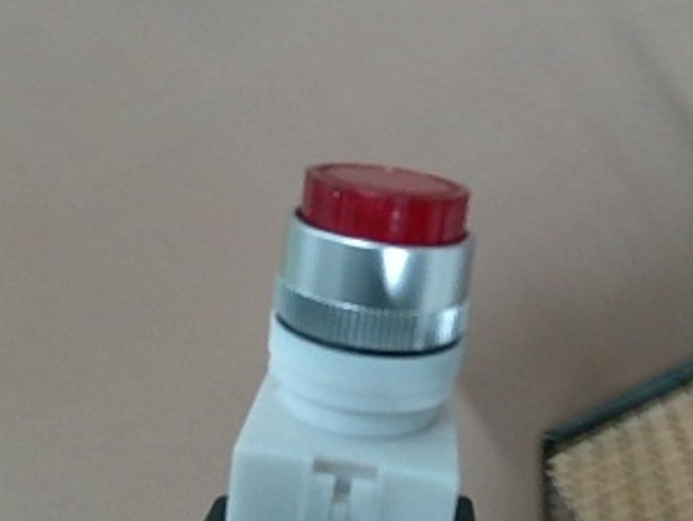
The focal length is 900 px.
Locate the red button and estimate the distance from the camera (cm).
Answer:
(363,370), 12.0 cm

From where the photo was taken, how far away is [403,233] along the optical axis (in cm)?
11.7

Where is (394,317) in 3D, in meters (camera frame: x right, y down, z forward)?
(0.006, 0.007, 0.119)

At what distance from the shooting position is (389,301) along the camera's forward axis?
0.387 ft

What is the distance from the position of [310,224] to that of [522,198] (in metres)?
0.34

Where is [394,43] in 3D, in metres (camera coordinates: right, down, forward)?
(0.024, -0.108, 0.443)

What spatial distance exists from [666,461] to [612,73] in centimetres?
18.2

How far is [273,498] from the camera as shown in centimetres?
12.2

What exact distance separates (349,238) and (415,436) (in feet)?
0.10

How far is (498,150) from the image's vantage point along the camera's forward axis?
443 millimetres

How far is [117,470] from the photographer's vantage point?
523 millimetres

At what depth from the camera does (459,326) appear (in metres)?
0.13

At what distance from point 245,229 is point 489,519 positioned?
20.3cm

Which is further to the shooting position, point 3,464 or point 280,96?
point 3,464

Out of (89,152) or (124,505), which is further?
(124,505)

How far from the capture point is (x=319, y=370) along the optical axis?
12.2 cm

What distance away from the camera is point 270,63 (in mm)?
457

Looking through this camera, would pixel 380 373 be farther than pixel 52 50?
No
